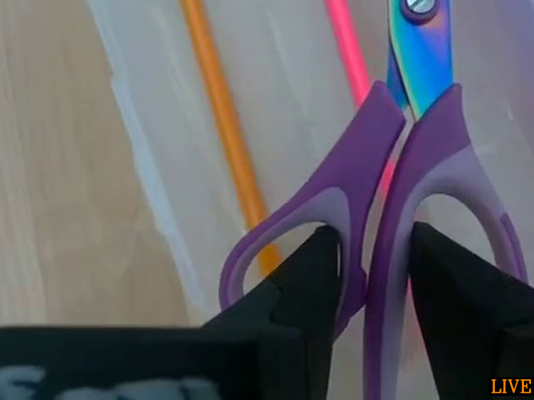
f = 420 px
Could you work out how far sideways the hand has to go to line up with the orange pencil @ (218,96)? Roughly 53 mm left.
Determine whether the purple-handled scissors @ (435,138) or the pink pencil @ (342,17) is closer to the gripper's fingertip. The purple-handled scissors are closer.
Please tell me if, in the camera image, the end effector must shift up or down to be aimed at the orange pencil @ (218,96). Shift up, then it points at the orange pencil @ (218,96).
